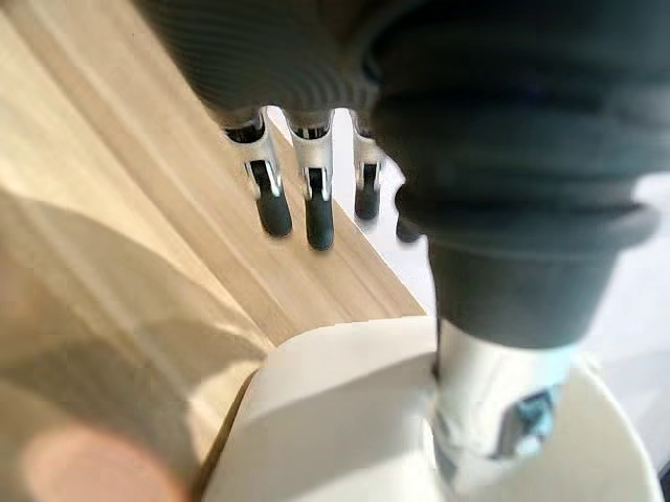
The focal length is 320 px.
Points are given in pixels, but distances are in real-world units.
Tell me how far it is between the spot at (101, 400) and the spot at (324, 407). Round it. 5 cm
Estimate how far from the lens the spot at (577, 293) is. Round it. 5 cm
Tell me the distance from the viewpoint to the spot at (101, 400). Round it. 8 cm
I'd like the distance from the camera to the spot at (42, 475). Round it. 6 cm
